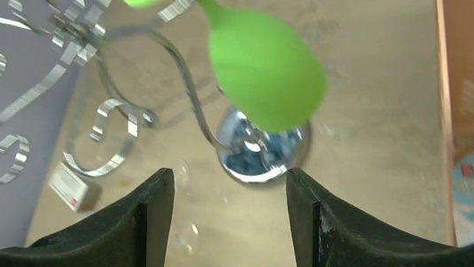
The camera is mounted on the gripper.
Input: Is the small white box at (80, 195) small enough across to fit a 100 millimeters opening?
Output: yes
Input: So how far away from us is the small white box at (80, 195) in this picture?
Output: 25.8 inches
